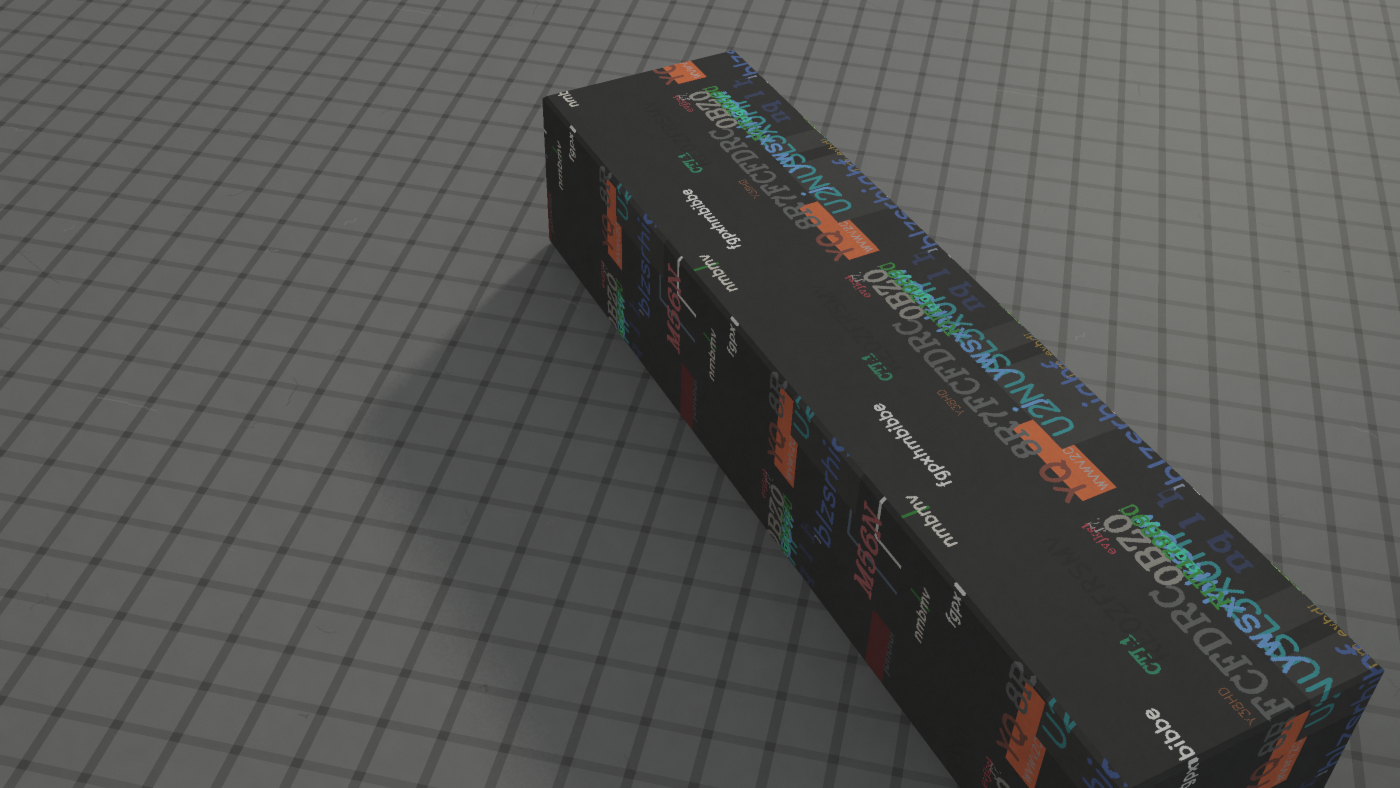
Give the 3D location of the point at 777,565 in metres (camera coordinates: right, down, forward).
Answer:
(0.015, 0.033, 0.295)

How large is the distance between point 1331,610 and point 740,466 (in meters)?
0.115

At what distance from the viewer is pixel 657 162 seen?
12.75 inches

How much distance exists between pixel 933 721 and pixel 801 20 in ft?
0.833

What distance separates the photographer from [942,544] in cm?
24.5

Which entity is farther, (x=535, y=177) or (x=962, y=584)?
(x=535, y=177)

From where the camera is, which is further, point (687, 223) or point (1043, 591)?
point (687, 223)

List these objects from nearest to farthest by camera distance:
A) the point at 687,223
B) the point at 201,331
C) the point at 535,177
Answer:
the point at 687,223
the point at 201,331
the point at 535,177

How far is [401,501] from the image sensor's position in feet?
1.001

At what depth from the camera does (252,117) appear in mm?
407

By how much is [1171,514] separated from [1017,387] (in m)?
0.037

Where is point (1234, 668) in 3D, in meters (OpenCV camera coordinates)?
(0.079, 0.041, 0.229)

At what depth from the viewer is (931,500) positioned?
253 mm

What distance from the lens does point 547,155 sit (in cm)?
35.2

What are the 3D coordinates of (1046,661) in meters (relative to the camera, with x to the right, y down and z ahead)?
(0.051, 0.040, 0.229)

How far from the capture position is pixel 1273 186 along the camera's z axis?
39.5 cm

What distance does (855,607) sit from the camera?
274 millimetres

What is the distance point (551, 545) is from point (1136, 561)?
111mm

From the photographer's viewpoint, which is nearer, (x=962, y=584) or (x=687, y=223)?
(x=962, y=584)

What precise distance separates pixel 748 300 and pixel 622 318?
0.182ft

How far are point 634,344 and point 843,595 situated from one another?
8.6 cm

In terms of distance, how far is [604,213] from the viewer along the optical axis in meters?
0.329

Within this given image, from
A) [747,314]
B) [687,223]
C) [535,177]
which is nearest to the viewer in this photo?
[747,314]
